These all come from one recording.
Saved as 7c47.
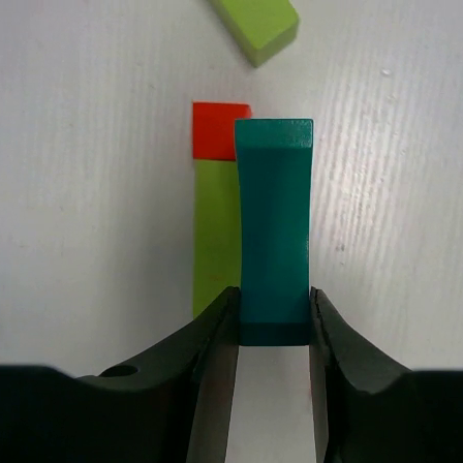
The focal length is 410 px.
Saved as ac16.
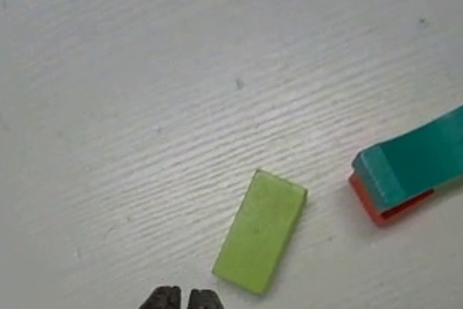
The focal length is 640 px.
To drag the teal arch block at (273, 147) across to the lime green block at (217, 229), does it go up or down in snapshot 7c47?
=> down
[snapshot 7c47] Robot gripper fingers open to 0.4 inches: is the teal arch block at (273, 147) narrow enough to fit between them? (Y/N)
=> N
